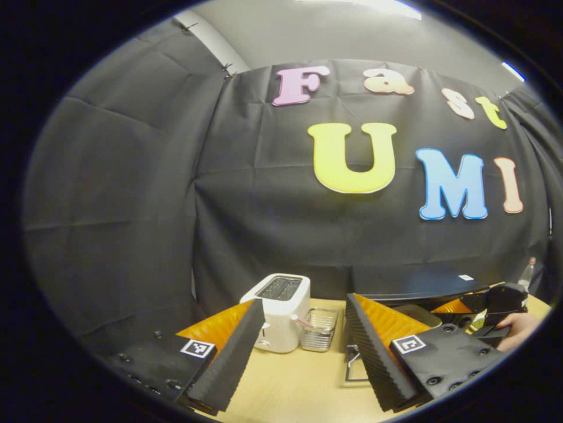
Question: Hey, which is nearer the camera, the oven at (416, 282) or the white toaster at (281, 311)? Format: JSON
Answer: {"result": "white toaster"}

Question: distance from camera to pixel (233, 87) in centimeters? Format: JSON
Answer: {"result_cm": 90.1}

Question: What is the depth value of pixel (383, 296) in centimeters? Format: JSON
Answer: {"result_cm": 29.5}

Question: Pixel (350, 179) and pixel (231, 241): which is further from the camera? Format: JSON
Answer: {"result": "pixel (231, 241)"}

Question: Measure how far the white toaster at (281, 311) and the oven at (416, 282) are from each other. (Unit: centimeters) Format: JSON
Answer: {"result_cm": 55.0}

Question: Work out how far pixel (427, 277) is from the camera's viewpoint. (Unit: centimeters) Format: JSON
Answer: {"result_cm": 51.0}

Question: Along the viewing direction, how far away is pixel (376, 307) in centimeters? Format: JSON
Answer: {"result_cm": 10.3}

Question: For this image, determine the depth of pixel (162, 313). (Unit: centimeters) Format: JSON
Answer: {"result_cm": 51.3}

